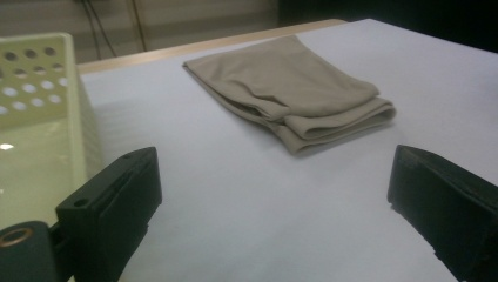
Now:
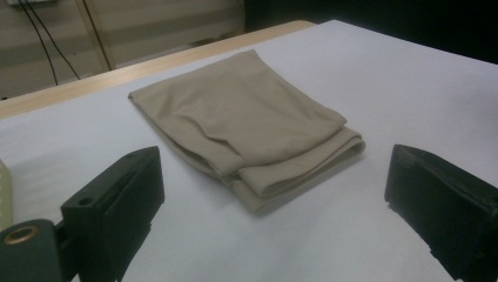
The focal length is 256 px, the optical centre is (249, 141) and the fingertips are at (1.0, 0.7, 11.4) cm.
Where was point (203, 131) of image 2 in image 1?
[251, 91]
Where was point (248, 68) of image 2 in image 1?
[289, 49]
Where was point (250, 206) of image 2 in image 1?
[293, 147]
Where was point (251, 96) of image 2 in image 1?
[293, 70]
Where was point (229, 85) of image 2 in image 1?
[273, 60]
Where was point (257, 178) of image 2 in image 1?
[300, 123]
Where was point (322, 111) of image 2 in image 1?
[356, 83]
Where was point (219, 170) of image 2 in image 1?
[268, 114]
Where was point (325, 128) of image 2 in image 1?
[360, 95]
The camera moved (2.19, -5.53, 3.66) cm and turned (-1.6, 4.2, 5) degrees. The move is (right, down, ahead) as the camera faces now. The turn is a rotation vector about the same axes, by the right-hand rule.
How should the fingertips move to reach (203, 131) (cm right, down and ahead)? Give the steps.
Same point in image 1: (251, 91)
Lens distortion: small
Corrected for the turn = (251, 91) rotated by (1.6, -4.2, -5) degrees = (227, 84)
Shift in y = 84 - 131 = -47 px
Pixels from centre = 84 - 141 = -57 px
Depth = (focal length * move down - pixels from centre * move ahead) / shift = (256 * (-5.53) - (-57) * 3.66) / (-47) = (-1415.68 - (-208.62)) / (-47) = -1207.06 / (-47) = 25.7 cm
Right of the camera = (x - centre x) * depth / focal length = (203 - 249) * 25.7 / 256 = -4.6 cm
Down from the camera = (y - centre y) * depth / focal length = (131 - 141) * 25.7 / 256 = -1.0 cm
From the fingertips = (right, down, depth) - fingertips = (-4.6, -1.0, 25.7) - (1.0, 0.7, 11.4) = (-5.6, -1.7, 14.3) cm
Between the fingers? no
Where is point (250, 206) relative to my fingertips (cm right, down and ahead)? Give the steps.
Same point in image 1: (293, 147)
Lens distortion: small
Corrected for the turn = (293, 147) rotated by (1.6, -4.2, -5) degrees = (274, 137)
Shift in y = 137 - 206 = -69 px
Pixels from centre = 137 - 141 = -4 px
Depth = (focal length * move down - pixels from centre * move ahead) / shift = (256 * (-5.53) - (-4) * 3.66) / (-69) = (-1415.68 - (-14.64)) / (-69) = -1401.04 / (-69) = 20.3 cm
Right of the camera = (x - centre x) * depth / focal length = (250 - 249) * 20.3 / 256 = 0.1 cm
Down from the camera = (y - centre y) * depth / focal length = (206 - 141) * 20.3 / 256 = 5.2 cm
From the fingertips = (right, down, depth) - fingertips = (0.1, 5.2, 20.3) - (1.0, 0.7, 11.4) = (-0.9, 4.5, 8.9) cm
Between the fingers? no
